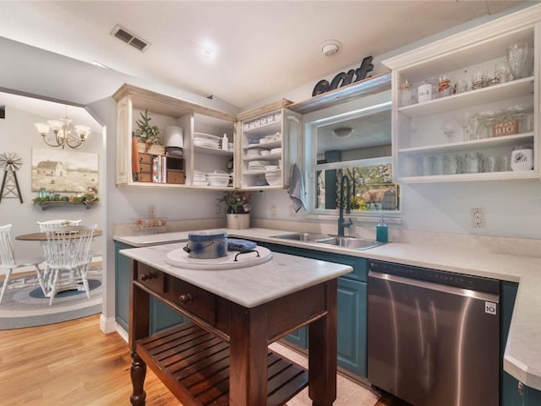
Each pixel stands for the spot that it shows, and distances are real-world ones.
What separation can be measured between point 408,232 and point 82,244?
3772 millimetres

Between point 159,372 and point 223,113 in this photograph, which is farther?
point 223,113

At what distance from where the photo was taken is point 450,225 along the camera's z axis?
208 centimetres

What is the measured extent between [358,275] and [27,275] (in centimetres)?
526

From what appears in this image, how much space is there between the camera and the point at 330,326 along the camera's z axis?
3.94 feet

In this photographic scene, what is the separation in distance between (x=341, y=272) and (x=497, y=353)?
2.95ft

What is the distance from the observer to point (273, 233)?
117 inches

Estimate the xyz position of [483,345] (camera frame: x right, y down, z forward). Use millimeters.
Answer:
(1057, 710, 1397)

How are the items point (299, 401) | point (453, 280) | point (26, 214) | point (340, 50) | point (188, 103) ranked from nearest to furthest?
point (453, 280)
point (299, 401)
point (340, 50)
point (188, 103)
point (26, 214)

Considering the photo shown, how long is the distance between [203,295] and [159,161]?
207 cm

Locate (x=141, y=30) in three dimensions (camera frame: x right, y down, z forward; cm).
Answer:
(-105, -140, 215)

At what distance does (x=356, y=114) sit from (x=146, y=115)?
7.11 feet

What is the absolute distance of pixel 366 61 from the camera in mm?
2420

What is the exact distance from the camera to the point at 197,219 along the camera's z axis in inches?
131

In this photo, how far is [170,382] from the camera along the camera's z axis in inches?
47.2

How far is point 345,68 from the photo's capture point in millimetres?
2699

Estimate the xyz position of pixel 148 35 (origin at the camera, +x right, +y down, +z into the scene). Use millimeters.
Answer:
(-1026, -1396, 2216)

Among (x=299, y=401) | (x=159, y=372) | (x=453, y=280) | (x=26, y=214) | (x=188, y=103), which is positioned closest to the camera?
(x=159, y=372)

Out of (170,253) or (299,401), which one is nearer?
(170,253)

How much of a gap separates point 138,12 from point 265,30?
3.12 ft

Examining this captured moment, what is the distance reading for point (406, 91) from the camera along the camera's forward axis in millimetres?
2090

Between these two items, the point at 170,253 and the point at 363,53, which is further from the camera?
the point at 363,53

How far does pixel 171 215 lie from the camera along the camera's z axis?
310 cm
